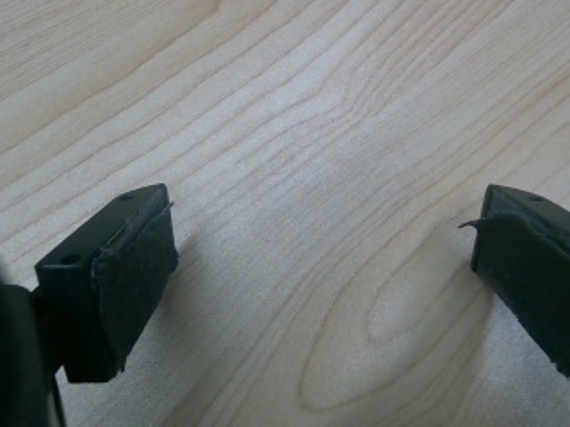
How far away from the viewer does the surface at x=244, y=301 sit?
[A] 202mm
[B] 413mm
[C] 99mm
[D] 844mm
C
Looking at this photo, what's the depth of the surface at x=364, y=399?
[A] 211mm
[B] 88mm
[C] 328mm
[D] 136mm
B
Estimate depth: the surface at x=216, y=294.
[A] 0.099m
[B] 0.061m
A
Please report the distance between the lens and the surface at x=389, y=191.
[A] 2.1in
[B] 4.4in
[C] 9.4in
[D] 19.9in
B
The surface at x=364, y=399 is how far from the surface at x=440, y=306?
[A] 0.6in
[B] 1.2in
B
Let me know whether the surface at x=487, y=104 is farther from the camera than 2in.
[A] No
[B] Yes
B
